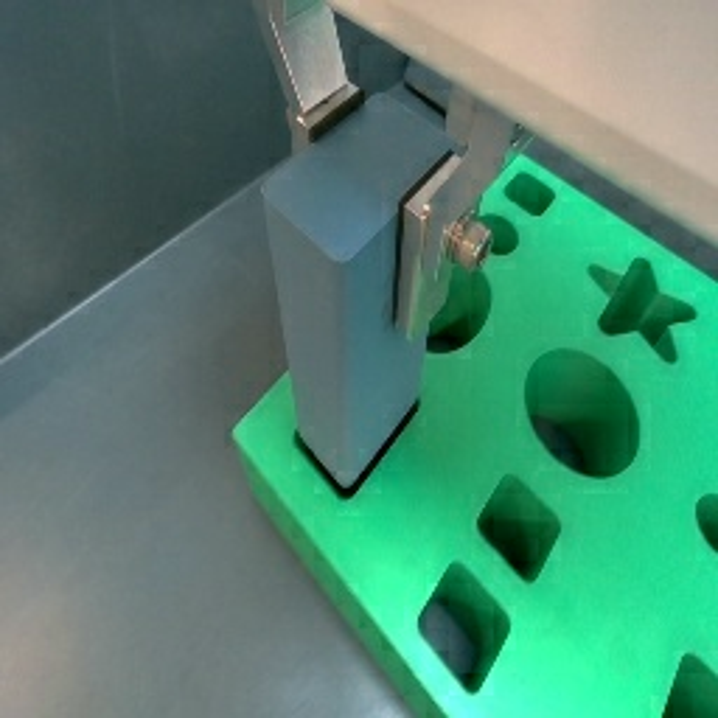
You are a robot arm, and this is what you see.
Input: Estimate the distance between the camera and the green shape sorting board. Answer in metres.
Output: 0.196 metres
